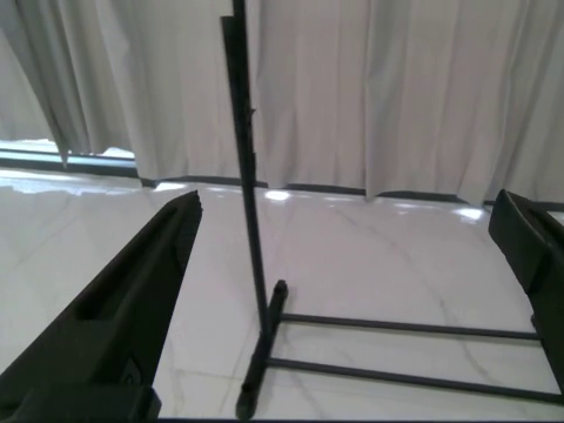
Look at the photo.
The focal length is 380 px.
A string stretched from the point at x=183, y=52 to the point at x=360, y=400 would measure 1.3 metres.
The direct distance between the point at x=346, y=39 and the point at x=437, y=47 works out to 0.3 metres.
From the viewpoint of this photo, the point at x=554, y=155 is 1.3 metres away.
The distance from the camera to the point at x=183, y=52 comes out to 1.5 metres.
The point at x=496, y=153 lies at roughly 1.3 metres from the camera.
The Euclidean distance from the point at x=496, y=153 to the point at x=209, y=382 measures 1.2 metres.
